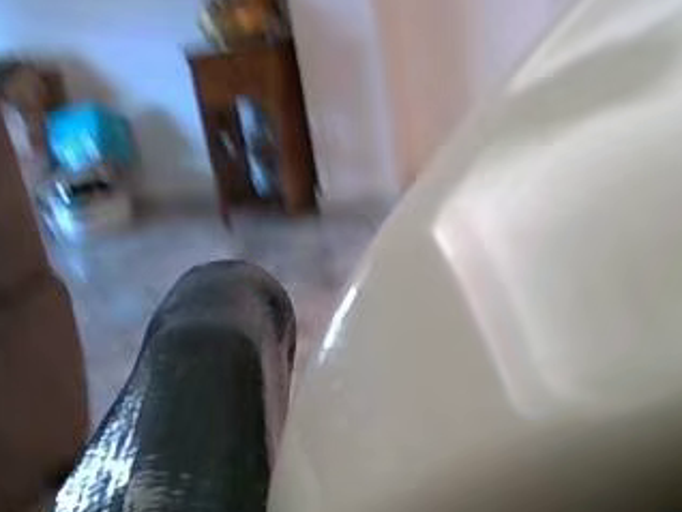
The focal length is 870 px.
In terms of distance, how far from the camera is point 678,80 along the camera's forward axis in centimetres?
7.0

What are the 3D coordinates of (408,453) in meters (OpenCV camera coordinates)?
(0.006, 0.018, 0.077)

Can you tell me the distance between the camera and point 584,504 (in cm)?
7.2

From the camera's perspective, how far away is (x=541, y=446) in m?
0.07

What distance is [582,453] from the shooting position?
0.229 feet

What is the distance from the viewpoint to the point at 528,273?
2.91 inches

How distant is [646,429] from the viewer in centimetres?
6.8

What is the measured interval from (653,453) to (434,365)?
0.064 feet

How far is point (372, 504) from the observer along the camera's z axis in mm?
78

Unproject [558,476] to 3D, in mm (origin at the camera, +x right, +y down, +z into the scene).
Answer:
(18, 18, 71)

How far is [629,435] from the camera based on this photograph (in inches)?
2.69

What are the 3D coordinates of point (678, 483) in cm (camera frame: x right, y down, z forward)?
(2.7, 1.8, 7.1)

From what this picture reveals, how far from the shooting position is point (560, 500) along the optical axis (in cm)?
7.2
